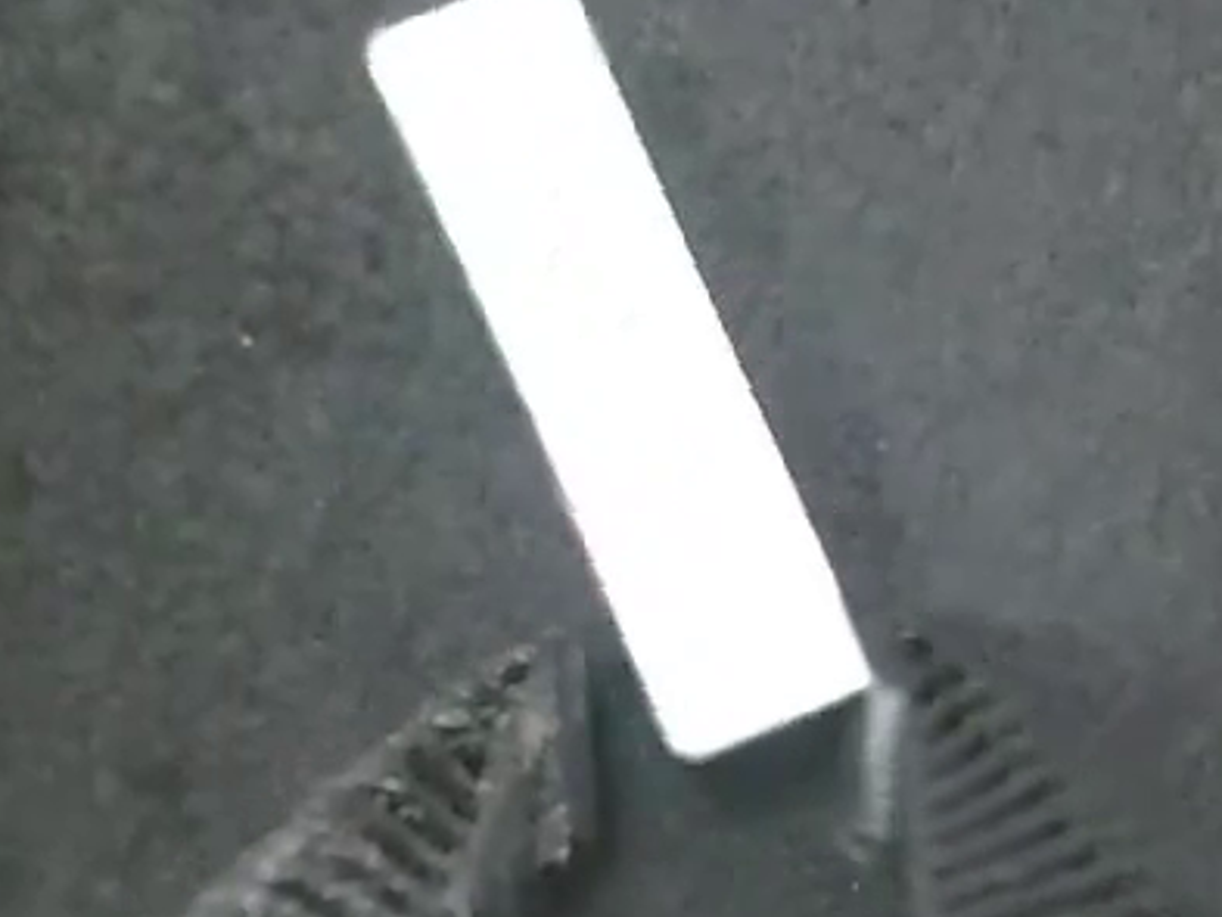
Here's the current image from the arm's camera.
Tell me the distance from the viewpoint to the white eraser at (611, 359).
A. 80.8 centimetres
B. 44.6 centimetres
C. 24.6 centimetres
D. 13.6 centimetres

D

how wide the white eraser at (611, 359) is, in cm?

2.1 centimetres

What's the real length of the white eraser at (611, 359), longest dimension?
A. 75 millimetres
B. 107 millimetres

A

